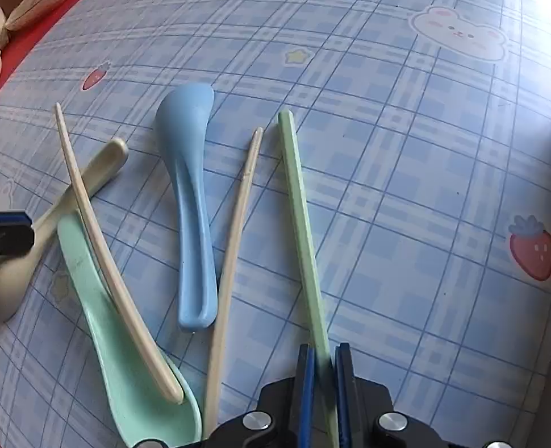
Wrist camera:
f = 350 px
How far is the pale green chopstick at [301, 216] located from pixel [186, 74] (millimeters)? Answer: 137
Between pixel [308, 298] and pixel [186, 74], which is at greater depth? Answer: pixel [186, 74]
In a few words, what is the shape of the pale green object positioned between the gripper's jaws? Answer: Long, thin and straight
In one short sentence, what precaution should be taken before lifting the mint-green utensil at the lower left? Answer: The beige stick lying across it should be removed first.
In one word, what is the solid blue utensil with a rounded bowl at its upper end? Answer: Spoon
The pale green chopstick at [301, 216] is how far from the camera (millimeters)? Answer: 148
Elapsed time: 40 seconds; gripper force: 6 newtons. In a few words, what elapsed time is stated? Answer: 40 seconds
